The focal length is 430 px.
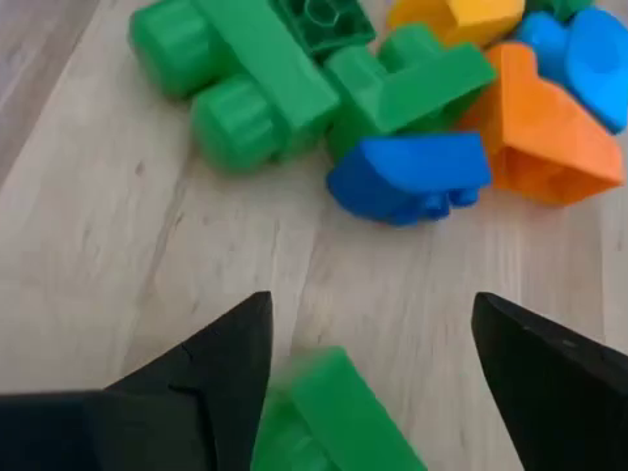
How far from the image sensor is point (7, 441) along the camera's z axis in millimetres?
37

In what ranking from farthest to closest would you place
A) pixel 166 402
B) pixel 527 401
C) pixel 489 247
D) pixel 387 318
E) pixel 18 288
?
pixel 489 247 > pixel 387 318 > pixel 18 288 > pixel 527 401 > pixel 166 402

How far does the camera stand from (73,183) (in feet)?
0.436

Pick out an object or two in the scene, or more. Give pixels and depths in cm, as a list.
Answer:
- green brick [334,412]: 11.4 cm

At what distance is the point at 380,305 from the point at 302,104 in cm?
7.5

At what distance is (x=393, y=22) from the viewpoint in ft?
0.620

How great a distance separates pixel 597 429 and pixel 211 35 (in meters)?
0.136

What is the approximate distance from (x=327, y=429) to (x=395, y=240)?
0.076m

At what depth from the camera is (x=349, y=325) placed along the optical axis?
0.148 metres

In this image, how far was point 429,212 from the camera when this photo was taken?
0.146m

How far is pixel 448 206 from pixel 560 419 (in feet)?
0.287

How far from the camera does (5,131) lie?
5.15 inches

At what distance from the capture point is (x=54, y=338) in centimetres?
12.1

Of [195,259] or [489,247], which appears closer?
[195,259]

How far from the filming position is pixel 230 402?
0.075m

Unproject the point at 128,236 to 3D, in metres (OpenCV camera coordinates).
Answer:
(-0.057, 0.000, 0.134)

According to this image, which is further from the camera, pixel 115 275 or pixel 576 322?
pixel 576 322

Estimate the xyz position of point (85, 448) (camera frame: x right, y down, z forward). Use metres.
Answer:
(-0.020, 0.019, 0.038)
